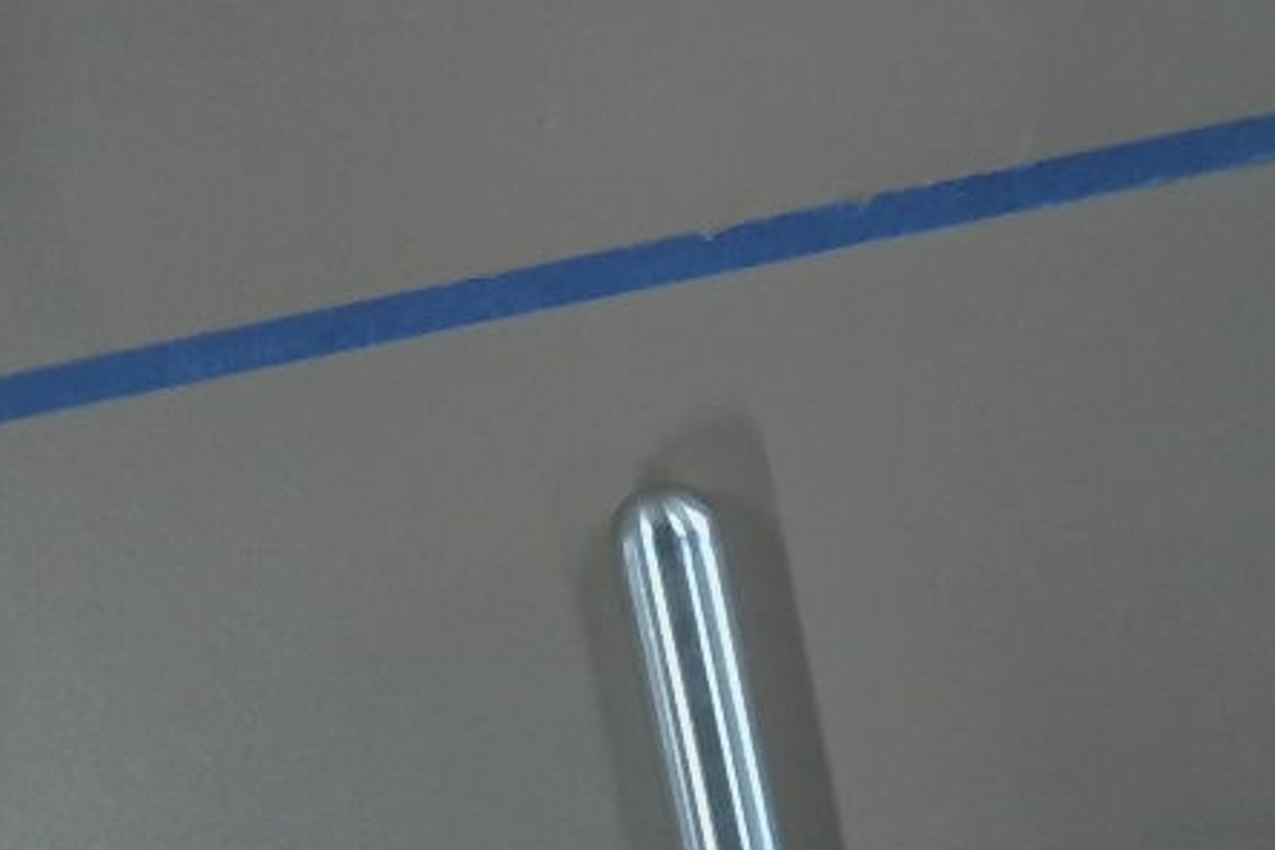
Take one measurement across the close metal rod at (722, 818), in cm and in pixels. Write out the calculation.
True size ≈ 2.0 cm
Edges: (682, 827), (770, 809)
Apparent size = √((770 - 682)² + (827 - 809)²) = 90 px
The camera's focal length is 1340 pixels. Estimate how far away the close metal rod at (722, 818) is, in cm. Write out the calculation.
Distance from the camera = focal length · true size / apparent size = 1340 · 2.0 / 90 = 29.8 cm
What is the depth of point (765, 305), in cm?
28.6
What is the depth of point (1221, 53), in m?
0.277
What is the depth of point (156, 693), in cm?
30.2
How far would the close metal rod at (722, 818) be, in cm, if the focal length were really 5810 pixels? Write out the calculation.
Distance from the camera = focal length · true size / apparent size = 5810 · 2.0 / 90 = 129.1 cm
